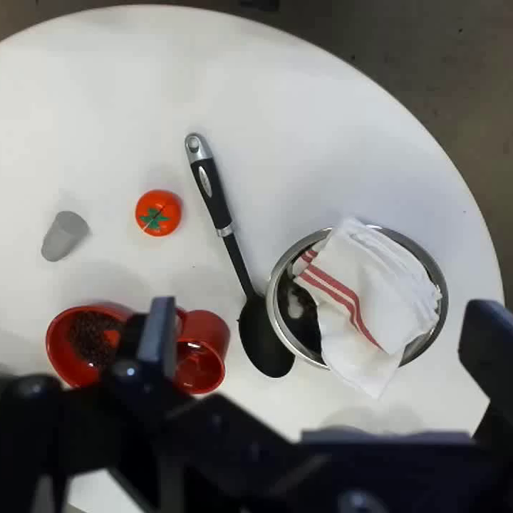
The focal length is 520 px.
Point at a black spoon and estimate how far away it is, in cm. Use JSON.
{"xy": [270, 355], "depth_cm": 70.9}
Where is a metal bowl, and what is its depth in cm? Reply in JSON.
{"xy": [415, 348], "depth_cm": 56.6}
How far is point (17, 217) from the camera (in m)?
0.744
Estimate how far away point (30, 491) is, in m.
0.081
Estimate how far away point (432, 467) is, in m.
0.091
